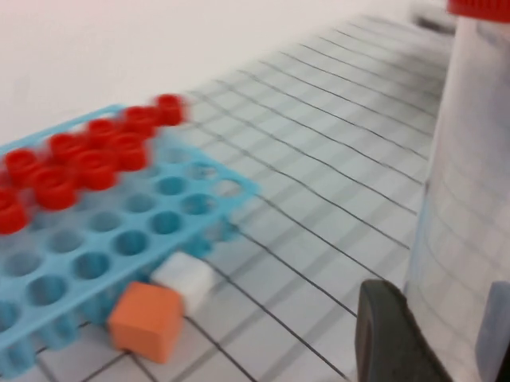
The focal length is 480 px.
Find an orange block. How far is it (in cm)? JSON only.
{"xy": [146, 321], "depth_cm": 32.1}
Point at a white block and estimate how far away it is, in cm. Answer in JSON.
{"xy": [183, 274], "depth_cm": 36.9}
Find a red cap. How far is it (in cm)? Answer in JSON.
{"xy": [13, 215], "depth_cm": 29.5}
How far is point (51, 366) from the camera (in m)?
0.331
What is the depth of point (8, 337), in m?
0.289
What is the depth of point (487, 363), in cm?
11.4
